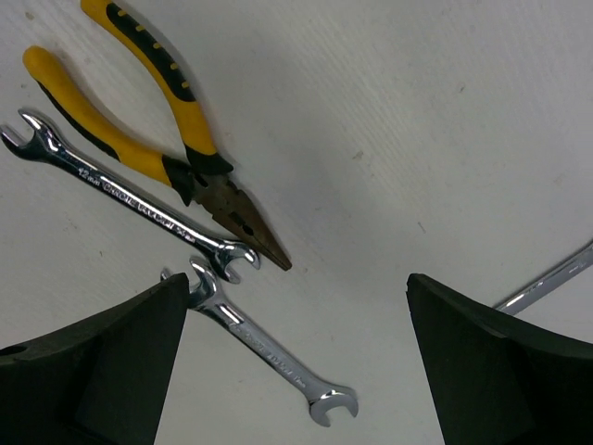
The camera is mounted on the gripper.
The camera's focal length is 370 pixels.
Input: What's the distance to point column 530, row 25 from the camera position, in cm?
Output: 18.3 cm
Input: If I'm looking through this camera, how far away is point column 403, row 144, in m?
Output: 0.202 m
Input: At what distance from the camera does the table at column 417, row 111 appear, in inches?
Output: 7.7 in
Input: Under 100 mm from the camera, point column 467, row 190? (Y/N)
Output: N
